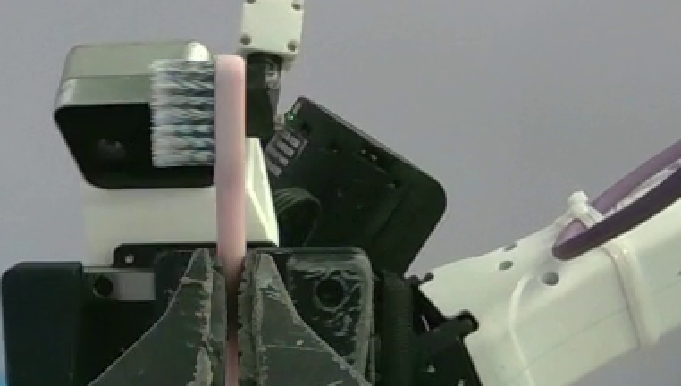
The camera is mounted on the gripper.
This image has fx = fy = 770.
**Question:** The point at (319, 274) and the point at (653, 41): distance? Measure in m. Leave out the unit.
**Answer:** 0.571

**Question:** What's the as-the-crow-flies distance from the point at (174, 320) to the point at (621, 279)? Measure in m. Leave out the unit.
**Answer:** 0.271

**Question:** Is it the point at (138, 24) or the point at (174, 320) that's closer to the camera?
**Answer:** point at (174, 320)

